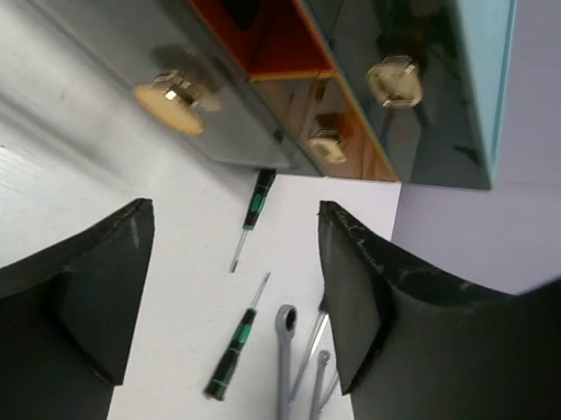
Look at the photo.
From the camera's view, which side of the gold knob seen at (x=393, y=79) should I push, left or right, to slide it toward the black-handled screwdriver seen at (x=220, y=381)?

Right.

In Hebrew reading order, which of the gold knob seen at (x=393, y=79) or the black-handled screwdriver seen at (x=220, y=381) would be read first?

The gold knob.

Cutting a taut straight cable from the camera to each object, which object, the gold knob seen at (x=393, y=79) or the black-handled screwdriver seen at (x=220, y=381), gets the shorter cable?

The gold knob.

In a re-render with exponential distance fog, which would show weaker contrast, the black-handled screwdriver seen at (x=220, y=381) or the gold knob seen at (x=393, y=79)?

The black-handled screwdriver.

